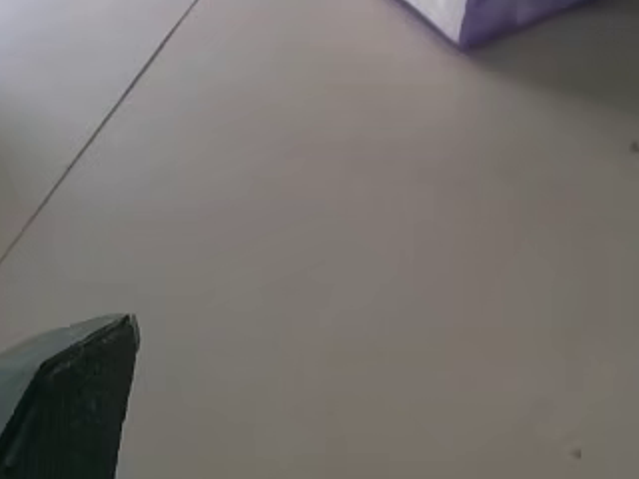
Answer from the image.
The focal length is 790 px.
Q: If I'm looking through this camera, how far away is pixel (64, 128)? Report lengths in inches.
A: 12.7 inches
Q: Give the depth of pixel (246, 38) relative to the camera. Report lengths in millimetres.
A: 354 millimetres
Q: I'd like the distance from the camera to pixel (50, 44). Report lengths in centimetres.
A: 36.0 centimetres
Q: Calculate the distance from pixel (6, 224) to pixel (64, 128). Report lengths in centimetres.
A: 5.2 centimetres
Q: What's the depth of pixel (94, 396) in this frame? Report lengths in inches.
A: 3.3 inches
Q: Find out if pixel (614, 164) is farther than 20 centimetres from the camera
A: Yes
